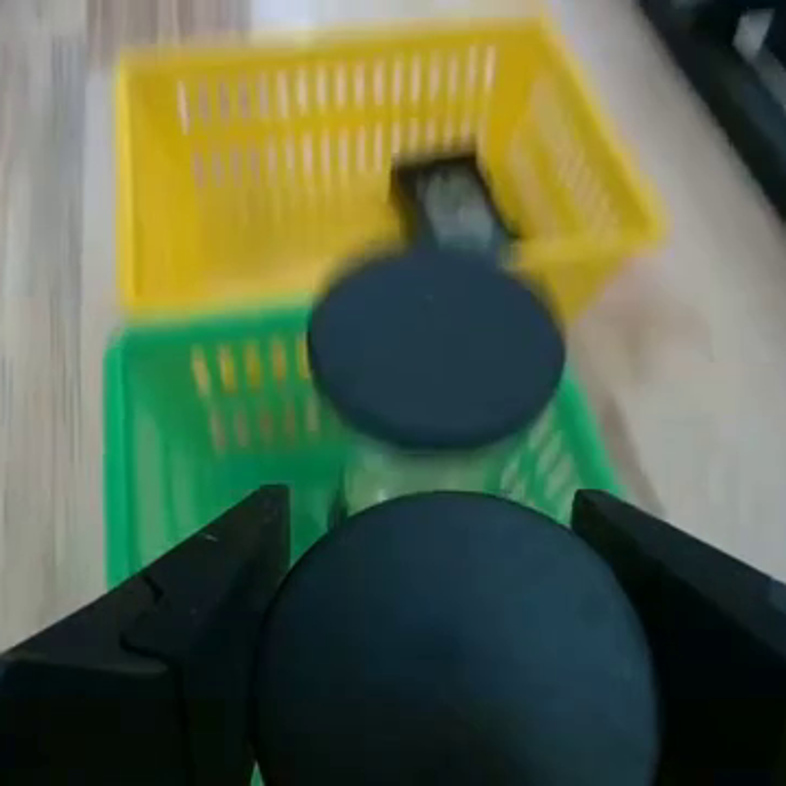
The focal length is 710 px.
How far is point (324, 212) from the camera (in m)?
0.278
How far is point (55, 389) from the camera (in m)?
0.238
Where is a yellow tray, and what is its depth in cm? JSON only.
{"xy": [265, 127], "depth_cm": 26.2}
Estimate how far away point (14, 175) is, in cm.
28.9
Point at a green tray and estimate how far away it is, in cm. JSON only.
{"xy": [221, 426], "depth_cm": 20.8}
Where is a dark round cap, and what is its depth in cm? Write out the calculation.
Pixel: (435, 341)
Endpoints: (308, 349), (562, 349)
Apparent size = 562 - 308 = 254 px
Physical size ≈ 4.4 cm
Distance = focal length * physical size / apparent size = 710 * 4.4 / 254 = 12.3 cm
